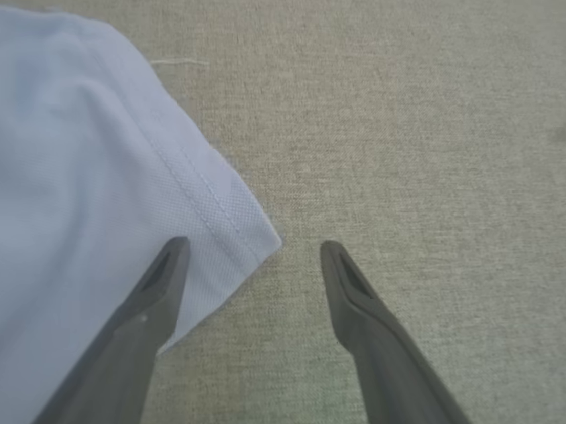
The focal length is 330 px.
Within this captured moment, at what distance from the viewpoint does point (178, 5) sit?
0.545 ft

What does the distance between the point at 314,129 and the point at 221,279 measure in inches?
2.99

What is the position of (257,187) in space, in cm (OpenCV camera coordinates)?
(-1.0, -1.0, 13.1)

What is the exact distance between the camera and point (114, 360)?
0.06 meters

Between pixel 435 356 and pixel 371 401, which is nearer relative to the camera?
pixel 371 401

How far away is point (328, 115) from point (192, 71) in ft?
0.21

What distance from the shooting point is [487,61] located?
0.18 meters

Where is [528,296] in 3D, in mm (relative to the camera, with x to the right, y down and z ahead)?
(97, 34, 140)

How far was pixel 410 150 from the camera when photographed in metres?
0.15

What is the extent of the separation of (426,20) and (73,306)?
21.9cm

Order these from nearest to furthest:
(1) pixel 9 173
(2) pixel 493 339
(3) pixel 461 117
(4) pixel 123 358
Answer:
(4) pixel 123 358, (1) pixel 9 173, (2) pixel 493 339, (3) pixel 461 117

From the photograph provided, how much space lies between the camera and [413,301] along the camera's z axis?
0.13 metres

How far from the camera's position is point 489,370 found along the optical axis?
126 mm

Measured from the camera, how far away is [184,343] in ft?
0.35

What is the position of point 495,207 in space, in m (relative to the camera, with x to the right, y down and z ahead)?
(0.089, -0.002, 0.149)

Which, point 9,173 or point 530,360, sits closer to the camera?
point 9,173

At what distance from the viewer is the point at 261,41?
163 millimetres

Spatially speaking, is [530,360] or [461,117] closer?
[530,360]

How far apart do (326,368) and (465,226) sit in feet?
0.27

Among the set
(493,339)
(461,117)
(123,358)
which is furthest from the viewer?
(461,117)

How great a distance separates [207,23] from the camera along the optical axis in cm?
16.3

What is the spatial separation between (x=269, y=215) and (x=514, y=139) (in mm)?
125

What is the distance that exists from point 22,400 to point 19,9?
0.17 metres
